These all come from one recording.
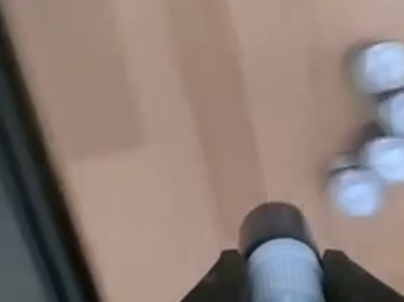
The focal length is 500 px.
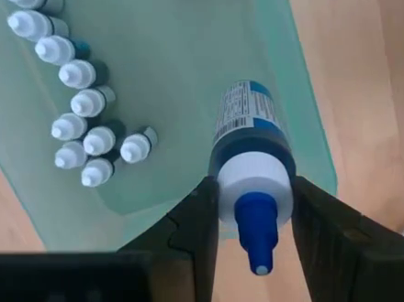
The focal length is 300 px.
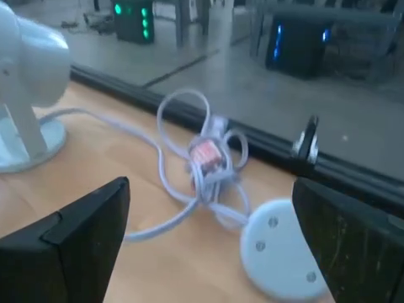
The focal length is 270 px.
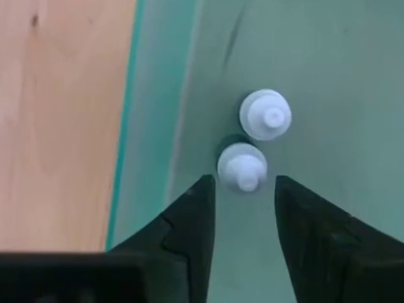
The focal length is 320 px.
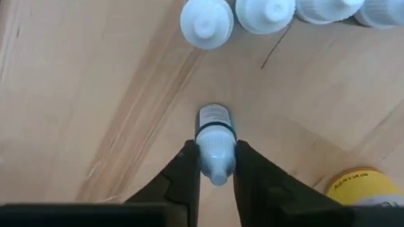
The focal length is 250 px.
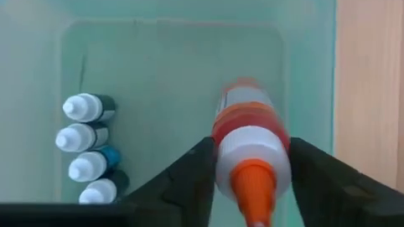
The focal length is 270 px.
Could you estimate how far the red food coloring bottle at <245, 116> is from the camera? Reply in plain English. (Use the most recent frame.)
Maybe 10.9 centimeters.
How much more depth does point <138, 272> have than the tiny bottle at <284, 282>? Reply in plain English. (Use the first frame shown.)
Just about 15.9 centimeters.
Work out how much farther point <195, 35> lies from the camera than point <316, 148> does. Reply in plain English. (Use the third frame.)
Roughly 337.4 centimeters.
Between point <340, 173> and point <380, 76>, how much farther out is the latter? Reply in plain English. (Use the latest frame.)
Close to 13.2 centimeters.
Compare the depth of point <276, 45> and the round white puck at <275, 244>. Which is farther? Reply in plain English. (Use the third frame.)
Point <276, 45>, by depth.
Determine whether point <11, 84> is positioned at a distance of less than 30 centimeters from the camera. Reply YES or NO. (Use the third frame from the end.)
YES
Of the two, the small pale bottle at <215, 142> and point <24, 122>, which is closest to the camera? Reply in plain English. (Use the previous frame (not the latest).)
It's the small pale bottle at <215, 142>.
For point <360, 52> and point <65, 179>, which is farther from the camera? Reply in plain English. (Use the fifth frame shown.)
Point <65, 179>, by depth.
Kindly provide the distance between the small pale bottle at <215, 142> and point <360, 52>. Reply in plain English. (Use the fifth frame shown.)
Around 7.8 centimeters, point to point.
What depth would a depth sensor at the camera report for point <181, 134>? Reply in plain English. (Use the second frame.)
I'd estimate 23.8 centimeters.
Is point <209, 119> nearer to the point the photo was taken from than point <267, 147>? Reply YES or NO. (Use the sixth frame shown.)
NO
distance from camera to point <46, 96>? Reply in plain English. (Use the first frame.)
It's about 23.4 centimeters away.
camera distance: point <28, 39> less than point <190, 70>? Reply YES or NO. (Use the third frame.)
YES
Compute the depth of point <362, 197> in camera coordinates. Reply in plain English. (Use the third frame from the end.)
Approximately 14.4 centimeters.
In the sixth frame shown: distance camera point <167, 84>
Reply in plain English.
Its depth is about 20.2 centimeters.
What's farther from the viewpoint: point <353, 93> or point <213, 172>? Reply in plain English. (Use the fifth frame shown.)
point <353, 93>
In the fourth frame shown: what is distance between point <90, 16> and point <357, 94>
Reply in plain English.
Somewhere around 12.2 centimeters.
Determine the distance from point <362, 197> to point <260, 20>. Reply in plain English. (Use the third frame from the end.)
My estimate is 9.3 centimeters.
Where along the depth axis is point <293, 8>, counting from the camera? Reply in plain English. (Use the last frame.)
I'd say 19.8 centimeters.
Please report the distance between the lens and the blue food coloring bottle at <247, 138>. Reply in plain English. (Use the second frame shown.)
Roughly 10.7 centimeters from the viewpoint.
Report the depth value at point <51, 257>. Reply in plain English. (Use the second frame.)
Its depth is about 3.8 centimeters.
